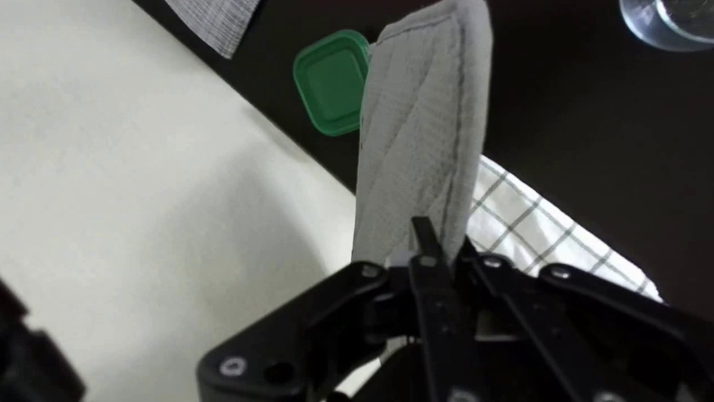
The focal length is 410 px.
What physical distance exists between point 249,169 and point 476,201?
0.245m

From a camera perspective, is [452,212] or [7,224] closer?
[452,212]

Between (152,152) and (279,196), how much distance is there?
13.4 centimetres

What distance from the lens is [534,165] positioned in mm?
385

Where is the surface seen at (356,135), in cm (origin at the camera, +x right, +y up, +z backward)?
(0.0, 7.3, -45.7)

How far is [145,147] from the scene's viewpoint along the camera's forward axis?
1.363ft

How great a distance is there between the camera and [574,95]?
1.140ft

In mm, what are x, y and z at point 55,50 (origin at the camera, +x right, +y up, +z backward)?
(-312, 155, -430)

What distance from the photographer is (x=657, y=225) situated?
1.176ft

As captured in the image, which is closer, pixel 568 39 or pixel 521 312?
pixel 521 312

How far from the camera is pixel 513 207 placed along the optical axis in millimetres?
404

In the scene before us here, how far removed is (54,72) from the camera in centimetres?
41.5

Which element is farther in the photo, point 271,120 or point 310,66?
point 271,120

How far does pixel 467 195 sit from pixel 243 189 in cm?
32.3

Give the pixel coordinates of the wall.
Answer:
[136,195]

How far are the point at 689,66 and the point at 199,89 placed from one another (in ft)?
1.545

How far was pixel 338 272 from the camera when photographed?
4.76 inches

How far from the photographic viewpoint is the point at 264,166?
466 mm

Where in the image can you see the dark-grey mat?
[412, 122]
